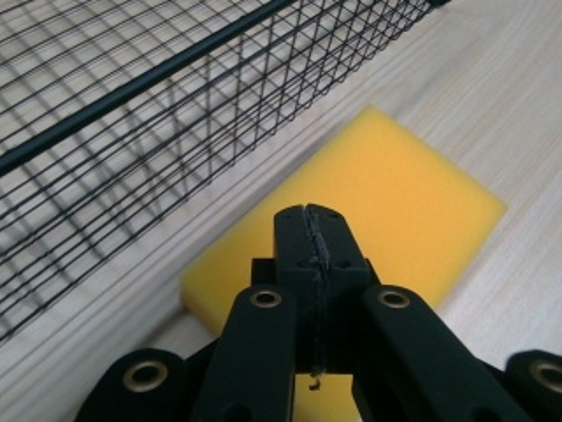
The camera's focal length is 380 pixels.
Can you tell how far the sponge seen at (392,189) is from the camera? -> 15.4 cm
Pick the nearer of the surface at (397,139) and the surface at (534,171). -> the surface at (397,139)
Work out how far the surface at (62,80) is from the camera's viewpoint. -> 18.3 cm
